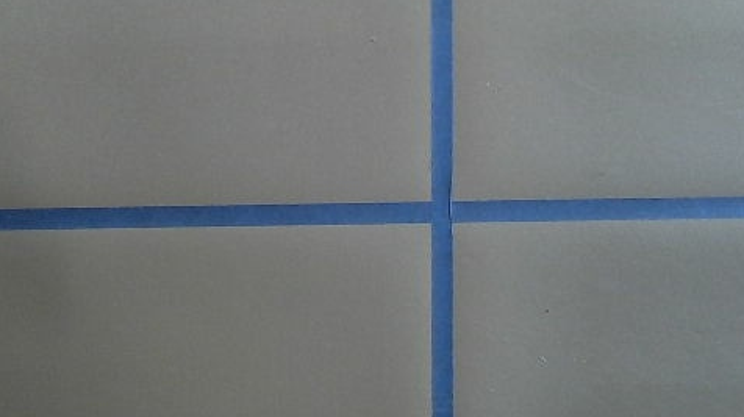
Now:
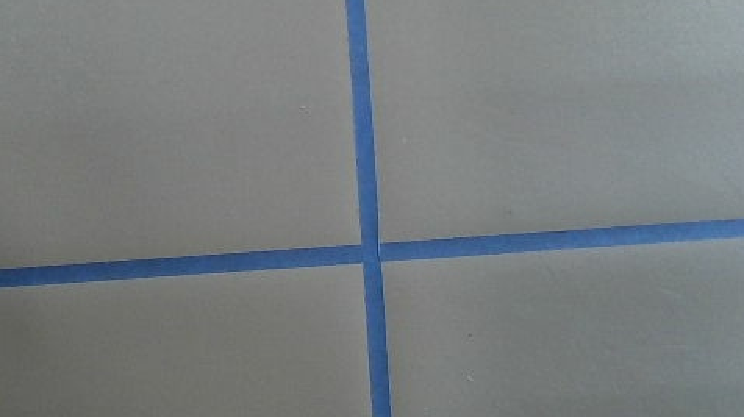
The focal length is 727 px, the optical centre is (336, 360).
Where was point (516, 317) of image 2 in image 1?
[600, 293]
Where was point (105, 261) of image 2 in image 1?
[141, 206]
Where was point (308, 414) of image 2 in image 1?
[361, 389]
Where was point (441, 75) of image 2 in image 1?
[535, 11]
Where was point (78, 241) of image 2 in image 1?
[112, 181]
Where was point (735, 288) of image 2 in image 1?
out of view
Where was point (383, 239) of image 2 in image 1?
[456, 197]
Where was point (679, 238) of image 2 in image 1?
out of view
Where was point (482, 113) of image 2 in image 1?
[578, 57]
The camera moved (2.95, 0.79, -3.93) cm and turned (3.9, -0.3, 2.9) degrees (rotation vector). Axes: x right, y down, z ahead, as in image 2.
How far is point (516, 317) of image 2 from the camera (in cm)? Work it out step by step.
In image 1: (600, 293)
Lens distortion: small
With the camera's turn undone = (600, 293) rotated by (-3.9, 0.3, -2.9) degrees = (601, 329)
Shift in x = 601 - 516 = 85 px
Pixels from centre = 601 - 336 = 265 px
Depth = (focal length * move right - pixels from centre * move ahead) / shift = (727 * 2.95 - 265 * (-3.93)) / 85 = (2144.65 - (-1041.45)) / 85 = 3186.1 / 85 = 37.5 cm
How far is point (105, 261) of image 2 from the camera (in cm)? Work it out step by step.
In image 1: (141, 206)
Lens distortion: small
With the camera's turn undone = (141, 206) rotated by (-3.9, 0.3, -2.9) degrees = (141, 267)
Shift in x = 141 - 105 = 36 px
Pixels from centre = 141 - 336 = -195 px
Depth = (focal length * move right - pixels from centre * move ahead) / shift = (727 * 2.95 - (-195) * (-3.93)) / 36 = (2144.65 - 766.35) / 36 = 1378.3 / 36 = 38.3 cm
